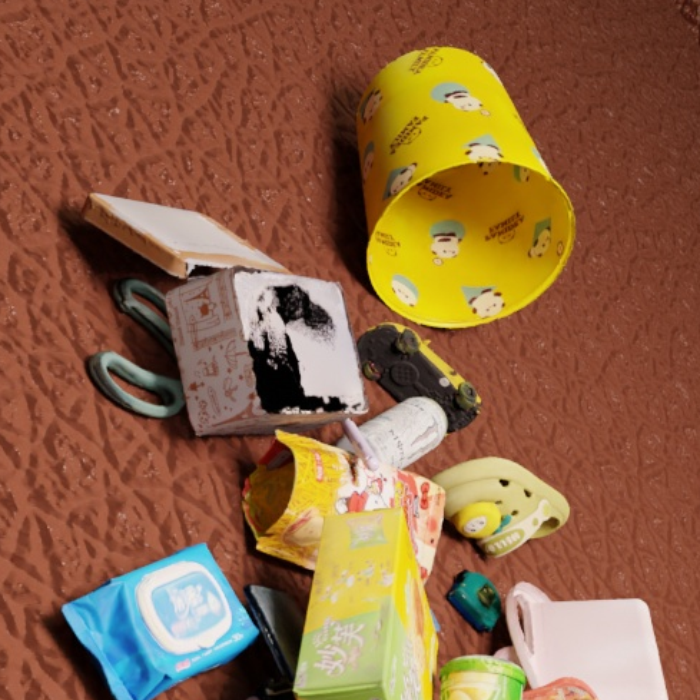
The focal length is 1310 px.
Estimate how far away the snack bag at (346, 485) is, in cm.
118.0
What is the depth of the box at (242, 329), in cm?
116.2
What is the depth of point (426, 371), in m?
1.357
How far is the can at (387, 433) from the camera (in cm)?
129.5
